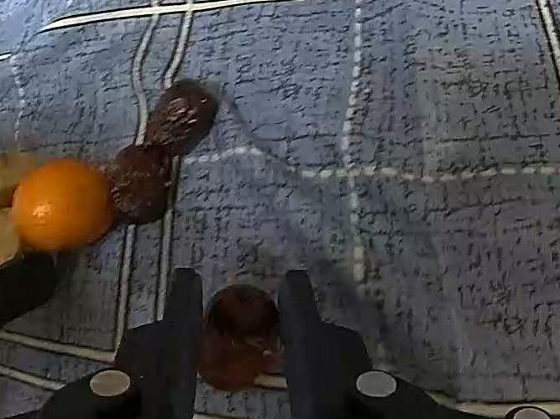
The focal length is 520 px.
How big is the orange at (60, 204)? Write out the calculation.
Actual span ≈ 3.0 cm
Edge pixels: (52, 161), (70, 249)
Span in pixels = √((70 − 52)² + (249 − 161)²) = 90 px
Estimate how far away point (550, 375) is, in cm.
9.7
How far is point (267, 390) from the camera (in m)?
0.132
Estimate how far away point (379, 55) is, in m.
0.155
